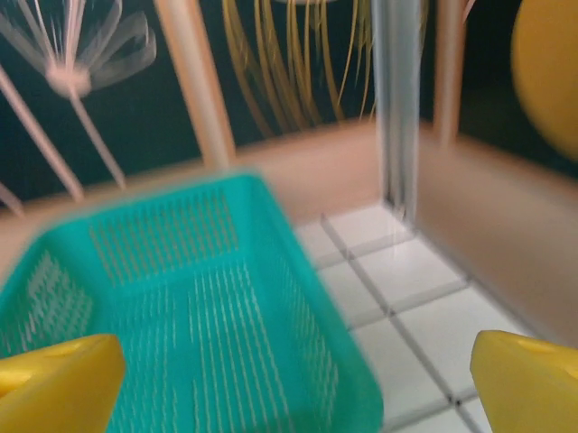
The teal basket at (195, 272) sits 38.1 cm from the gripper's fingertips.
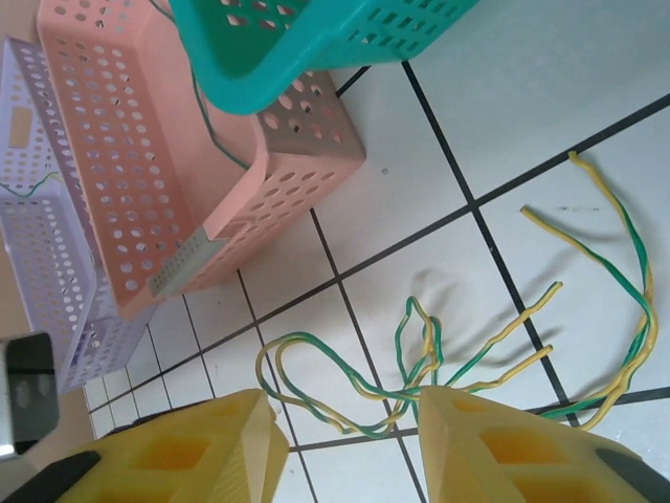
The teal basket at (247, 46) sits 14.4 cm from the gripper's fingertips.
